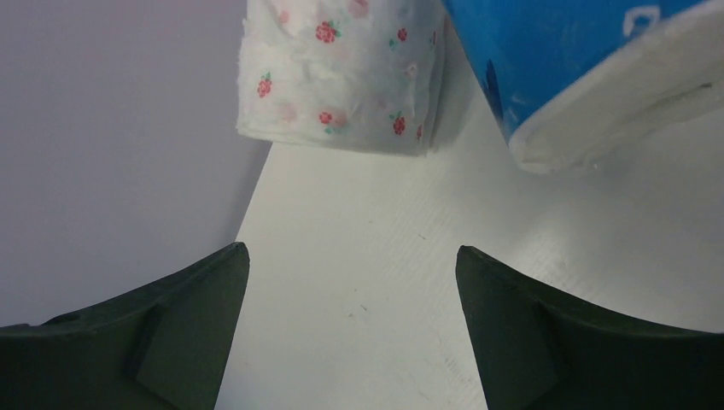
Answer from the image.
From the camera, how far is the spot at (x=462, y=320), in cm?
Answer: 23.6 cm
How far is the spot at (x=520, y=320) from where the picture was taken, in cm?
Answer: 9.1 cm
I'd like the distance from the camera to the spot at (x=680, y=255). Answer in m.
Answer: 0.165 m
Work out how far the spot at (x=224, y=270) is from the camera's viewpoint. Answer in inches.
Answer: 4.7 in
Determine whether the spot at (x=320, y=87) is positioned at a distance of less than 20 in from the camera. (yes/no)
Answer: Yes
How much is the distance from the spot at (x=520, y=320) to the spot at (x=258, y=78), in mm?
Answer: 160 mm
